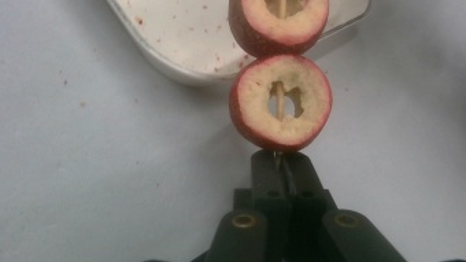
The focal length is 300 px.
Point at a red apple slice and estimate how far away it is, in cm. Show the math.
Location: (285, 135)
Endpoints: (229, 103), (330, 103)
Size in the image = 330 - 229 = 101 px
Actual size ≈ 3.0 cm
Depth = focal length · actual size / size in the image = 300 · 3.0 / 101 = 8.9 cm
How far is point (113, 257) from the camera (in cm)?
9.4
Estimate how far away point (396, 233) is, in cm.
15.6
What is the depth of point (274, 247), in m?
0.08
